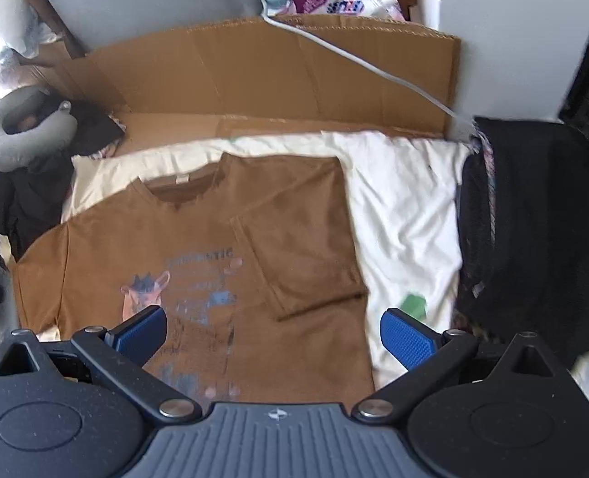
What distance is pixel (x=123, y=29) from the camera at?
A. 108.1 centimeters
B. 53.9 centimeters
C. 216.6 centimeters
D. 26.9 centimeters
B
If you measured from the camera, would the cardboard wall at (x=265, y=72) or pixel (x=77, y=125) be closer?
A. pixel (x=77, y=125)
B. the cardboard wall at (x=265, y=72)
B
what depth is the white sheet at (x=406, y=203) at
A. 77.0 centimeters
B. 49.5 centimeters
B
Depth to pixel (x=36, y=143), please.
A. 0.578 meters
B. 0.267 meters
A
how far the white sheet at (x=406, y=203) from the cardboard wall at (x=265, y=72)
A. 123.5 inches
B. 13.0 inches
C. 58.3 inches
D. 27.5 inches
B
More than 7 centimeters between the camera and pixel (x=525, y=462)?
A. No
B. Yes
A
